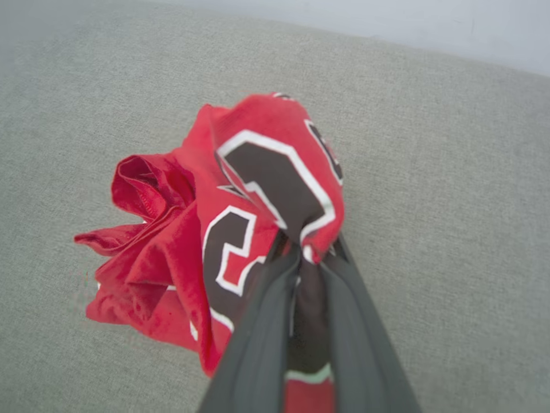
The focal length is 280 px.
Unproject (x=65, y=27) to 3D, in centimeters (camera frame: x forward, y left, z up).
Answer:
(40.1, 28.9, 24.7)

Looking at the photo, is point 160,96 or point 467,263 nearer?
point 467,263

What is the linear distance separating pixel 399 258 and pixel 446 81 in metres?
0.217

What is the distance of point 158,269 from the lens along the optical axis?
0.451 feet

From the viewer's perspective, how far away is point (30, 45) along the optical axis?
0.384 meters

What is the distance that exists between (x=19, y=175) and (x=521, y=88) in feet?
1.724

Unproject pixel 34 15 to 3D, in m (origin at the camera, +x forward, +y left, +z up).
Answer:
(0.436, 0.364, 0.289)

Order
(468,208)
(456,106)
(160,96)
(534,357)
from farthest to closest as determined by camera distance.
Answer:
(160,96), (456,106), (468,208), (534,357)

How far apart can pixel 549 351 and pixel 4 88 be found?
1.924 feet

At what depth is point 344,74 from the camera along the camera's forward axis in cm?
30.0

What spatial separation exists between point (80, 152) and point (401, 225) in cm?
29.8

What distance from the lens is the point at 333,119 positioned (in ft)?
0.876

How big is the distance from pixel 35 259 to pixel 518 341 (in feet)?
1.226

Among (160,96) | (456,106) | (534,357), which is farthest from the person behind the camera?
(160,96)

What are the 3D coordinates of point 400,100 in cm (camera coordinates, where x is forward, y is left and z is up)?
(27.5, -12.9, 11.0)

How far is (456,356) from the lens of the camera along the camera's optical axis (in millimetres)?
176

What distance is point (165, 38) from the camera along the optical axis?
361 mm

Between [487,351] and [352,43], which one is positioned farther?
[352,43]

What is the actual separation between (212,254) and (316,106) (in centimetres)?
21.2

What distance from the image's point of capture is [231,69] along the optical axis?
12.42 inches

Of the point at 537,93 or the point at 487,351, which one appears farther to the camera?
the point at 537,93

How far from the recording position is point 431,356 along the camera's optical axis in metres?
0.178

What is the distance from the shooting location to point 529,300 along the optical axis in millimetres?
183
